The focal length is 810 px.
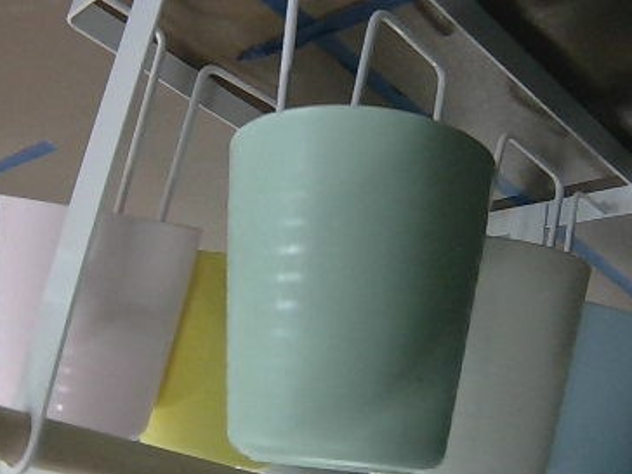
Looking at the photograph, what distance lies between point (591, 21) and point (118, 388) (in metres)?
0.206

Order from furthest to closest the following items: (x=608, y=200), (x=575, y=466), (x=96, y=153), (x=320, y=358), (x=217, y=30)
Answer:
(x=608, y=200)
(x=217, y=30)
(x=575, y=466)
(x=96, y=153)
(x=320, y=358)

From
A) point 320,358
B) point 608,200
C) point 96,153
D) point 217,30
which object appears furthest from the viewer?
point 608,200

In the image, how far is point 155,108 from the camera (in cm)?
39.4

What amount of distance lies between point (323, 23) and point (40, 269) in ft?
0.444

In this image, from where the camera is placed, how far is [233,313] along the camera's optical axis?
21.2cm

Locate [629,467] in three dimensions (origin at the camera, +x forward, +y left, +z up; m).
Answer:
(0.289, -0.114, -0.084)

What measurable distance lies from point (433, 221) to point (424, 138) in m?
0.020

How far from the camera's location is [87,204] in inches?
9.43

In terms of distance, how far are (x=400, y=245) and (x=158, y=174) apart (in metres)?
0.294

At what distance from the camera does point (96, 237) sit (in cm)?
27.1

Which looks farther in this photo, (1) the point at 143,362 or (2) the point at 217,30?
(2) the point at 217,30

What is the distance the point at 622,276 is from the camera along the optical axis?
1.567 feet

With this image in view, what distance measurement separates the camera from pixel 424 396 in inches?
7.69

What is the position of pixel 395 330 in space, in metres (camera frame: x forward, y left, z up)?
(0.192, -0.019, -0.022)

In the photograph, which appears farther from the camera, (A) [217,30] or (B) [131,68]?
(A) [217,30]

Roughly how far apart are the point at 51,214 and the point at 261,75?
0.119 metres

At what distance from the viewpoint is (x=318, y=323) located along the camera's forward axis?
0.628 ft

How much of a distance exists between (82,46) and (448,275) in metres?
0.223

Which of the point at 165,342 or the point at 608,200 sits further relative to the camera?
the point at 608,200

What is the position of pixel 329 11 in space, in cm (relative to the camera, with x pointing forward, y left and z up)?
(29.9, -0.5, 8.2)

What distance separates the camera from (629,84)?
0.304 metres

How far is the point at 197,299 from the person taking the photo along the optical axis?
1.066 ft
